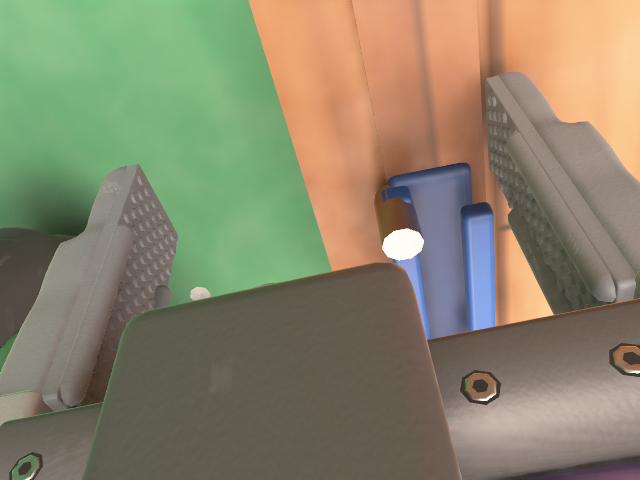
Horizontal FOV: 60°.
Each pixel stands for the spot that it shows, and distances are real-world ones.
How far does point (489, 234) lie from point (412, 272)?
0.031 meters

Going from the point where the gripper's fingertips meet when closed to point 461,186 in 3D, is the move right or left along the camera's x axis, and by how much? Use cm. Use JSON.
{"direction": "right", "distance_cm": 4.4}

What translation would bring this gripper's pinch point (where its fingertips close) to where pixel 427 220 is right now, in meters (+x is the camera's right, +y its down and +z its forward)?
(0.035, 0.015, 0.021)

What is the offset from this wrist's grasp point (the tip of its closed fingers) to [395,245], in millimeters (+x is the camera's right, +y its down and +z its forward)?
(22, 23, 1)

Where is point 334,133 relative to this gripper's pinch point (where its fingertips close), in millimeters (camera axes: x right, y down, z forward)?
(5, -10, 6)

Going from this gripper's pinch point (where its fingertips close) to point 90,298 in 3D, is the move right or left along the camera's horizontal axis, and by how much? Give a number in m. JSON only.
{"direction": "left", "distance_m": 0.047}

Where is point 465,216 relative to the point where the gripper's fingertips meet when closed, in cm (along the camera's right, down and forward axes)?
(4.3, 1.5, 0.3)

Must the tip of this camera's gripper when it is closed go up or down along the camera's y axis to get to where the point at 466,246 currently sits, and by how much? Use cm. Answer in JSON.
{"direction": "down", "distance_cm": 2.4}

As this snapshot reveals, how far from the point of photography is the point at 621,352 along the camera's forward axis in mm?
66

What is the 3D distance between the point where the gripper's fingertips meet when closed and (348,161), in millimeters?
16

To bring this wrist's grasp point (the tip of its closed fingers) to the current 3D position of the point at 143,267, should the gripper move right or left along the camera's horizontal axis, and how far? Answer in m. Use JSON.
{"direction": "left", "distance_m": 0.045}

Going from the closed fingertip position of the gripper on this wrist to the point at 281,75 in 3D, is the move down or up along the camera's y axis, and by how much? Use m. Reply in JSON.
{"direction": "up", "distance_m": 0.023}

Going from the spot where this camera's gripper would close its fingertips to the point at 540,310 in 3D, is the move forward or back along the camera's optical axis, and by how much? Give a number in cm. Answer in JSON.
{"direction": "forward", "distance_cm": 6.0}

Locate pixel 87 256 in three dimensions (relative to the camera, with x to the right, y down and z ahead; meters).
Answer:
(-0.052, 0.004, 0.124)

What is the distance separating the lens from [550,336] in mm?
70

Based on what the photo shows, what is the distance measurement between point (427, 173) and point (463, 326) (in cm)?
7.3

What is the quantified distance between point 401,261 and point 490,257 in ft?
0.091

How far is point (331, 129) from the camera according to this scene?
0.162 meters

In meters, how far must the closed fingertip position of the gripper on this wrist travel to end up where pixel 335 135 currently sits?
0.013

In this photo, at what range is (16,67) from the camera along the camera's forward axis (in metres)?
0.310
